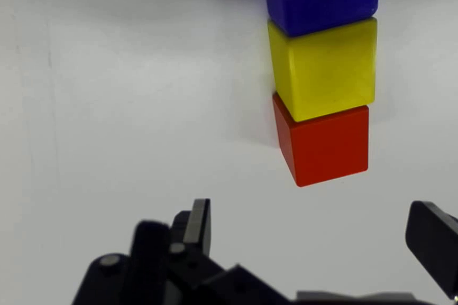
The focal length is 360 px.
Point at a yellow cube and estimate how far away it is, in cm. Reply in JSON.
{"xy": [325, 59], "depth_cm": 19.8}
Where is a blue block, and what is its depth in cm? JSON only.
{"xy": [316, 4], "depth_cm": 18.1}
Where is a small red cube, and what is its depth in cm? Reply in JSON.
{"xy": [323, 141], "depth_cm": 22.8}
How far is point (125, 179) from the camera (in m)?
0.281
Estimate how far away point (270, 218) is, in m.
0.326
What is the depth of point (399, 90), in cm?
27.2
